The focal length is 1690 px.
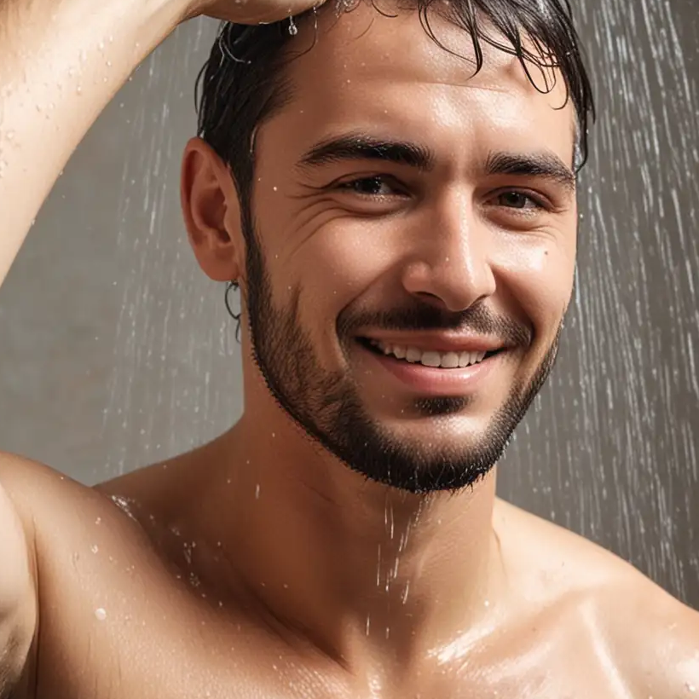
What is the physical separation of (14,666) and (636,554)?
1.09 m

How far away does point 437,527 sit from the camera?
103 centimetres

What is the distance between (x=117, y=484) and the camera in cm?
106

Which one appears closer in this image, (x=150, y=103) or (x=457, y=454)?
(x=457, y=454)

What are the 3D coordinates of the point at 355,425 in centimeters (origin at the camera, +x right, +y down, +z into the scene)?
(0, 4, 96)

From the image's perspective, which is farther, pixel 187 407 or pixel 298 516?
pixel 187 407

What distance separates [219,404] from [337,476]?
779 millimetres

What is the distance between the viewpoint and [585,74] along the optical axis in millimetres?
1068

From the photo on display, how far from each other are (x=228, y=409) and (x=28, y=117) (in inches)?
41.9

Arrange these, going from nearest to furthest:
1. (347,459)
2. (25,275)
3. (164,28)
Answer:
(164,28) → (347,459) → (25,275)

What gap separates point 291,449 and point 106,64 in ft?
1.07

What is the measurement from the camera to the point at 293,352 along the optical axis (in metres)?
0.98

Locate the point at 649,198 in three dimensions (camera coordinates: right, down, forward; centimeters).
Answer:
(33, -17, 186)

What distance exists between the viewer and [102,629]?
37.1 inches

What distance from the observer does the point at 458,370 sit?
0.94 m

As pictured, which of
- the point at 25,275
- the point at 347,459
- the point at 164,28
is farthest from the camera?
the point at 25,275

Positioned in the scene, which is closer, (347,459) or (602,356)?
(347,459)

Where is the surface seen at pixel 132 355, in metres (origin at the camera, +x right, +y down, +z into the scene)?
(-0.22, 0.01, 1.75)

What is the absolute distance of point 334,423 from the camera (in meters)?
0.97

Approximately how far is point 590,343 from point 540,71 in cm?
94

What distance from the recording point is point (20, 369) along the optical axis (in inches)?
68.1

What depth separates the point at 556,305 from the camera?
3.21 feet

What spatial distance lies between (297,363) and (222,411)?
0.81 m
